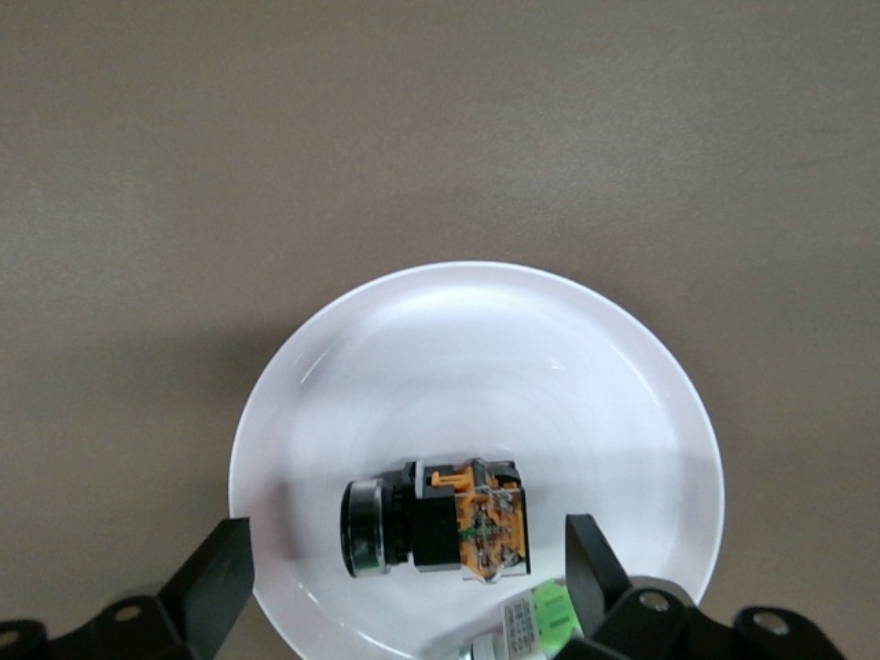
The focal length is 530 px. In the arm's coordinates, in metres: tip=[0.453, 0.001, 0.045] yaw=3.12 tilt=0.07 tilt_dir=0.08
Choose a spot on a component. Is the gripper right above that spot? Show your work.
Component: at (454, 516)
Spot straight below the gripper: (417, 487)
Gap right in the picture ≈ 0.013 m
Gap up in the picture ≈ -0.008 m
Picture right, in the arm's axes = (cos(yaw), sin(yaw)) = (cos(3.12), sin(3.12)) = (-1.000, 0.022)
Picture up, in the arm's axes = (-sin(yaw), cos(yaw)) = (-0.022, -1.000)
Move = gap right × picture right + gap up × picture up = 0.013 × (-1.000, 0.022) + (-0.008) × (-0.022, -1.000) = (-0.013, 0.008) m
New position = tip + move = (0.453, 0.001) + (-0.013, 0.008) = (0.440, 0.009) m
Distance to move = √((-0.013)² + 0.008²) = 0.015 m
Lined up (within 0.02 m)? 0.015 < 0.02, so yes
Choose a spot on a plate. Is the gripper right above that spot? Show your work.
Plate: at (457, 360)
Spot straight below the gripper: (417, 487)
Gap right in the picture ≈ 0.013 m
Gap up in the picture ≈ 0.043 m
Picture right, in the arm's axes = (cos(yaw), sin(yaw)) = (cos(3.12), sin(3.12)) = (-1.000, 0.022)
Picture up, in the arm's axes = (-sin(yaw), cos(yaw)) = (-0.022, -1.000)
Move = gap right × picture right + gap up × picture up = 0.013 × (-1.000, 0.022) + 0.043 × (-0.022, -1.000) = (-0.014, -0.043) m
New position = tip + move = (0.453, 0.001) + (-0.014, -0.043) = (0.439, -0.042) m
Distance to move = √((-0.014)² + (-0.043)²) = 0.045 m
Lined up (within 0.02 m)? 0.045 ≥ 0.02, so no
